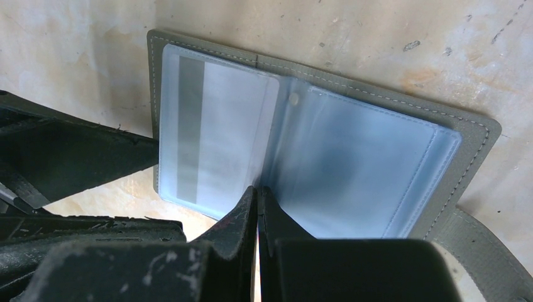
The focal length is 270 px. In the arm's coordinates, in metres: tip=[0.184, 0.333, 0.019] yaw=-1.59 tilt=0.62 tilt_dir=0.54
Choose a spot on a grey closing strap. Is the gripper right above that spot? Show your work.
Grey closing strap: pixel (500, 276)
Going straight down, the gripper lands at: (259, 190)
Offset right in the picture: about 0.107 m
Offset up in the picture: about -0.010 m
Picture right, in the arm's axes = (cos(yaw), sin(yaw)) = (cos(-1.59), sin(-1.59)) = (-0.019, -1.000)
Picture up, in the arm's axes = (-sin(yaw), cos(yaw)) = (1.000, -0.019)
Move = offset right * picture right + offset up * picture up = 0.107 * (-0.019, -1.000) + (-0.010) * (1.000, -0.019) = (-0.012, -0.107) m
New position = tip + move = (0.184, 0.333) + (-0.012, -0.107) = (0.172, 0.226) m
Length of the move = sqrt((-0.012)^2 + (-0.107)^2) = 0.108 m
Lined up (within 0.02 m)? 0.108 >= 0.02, so no
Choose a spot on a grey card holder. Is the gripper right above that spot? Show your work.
Grey card holder: pixel (310, 100)
Going straight down, the gripper lands at: (259, 190)
Offset right in the picture: about 0.025 m
Offset up in the picture: about 0.050 m
Picture right, in the arm's axes = (cos(yaw), sin(yaw)) = (cos(-1.59), sin(-1.59)) = (-0.019, -1.000)
Picture up, in the arm's axes = (-sin(yaw), cos(yaw)) = (1.000, -0.019)
Move = offset right * picture right + offset up * picture up = 0.025 * (-0.019, -1.000) + 0.050 * (1.000, -0.019) = (0.050, -0.026) m
New position = tip + move = (0.184, 0.333) + (0.050, -0.026) = (0.234, 0.307) m
Length of the move = sqrt(0.050^2 + (-0.026)^2) = 0.056 m
Lined up (within 0.02 m)? 0.056 >= 0.02, so no
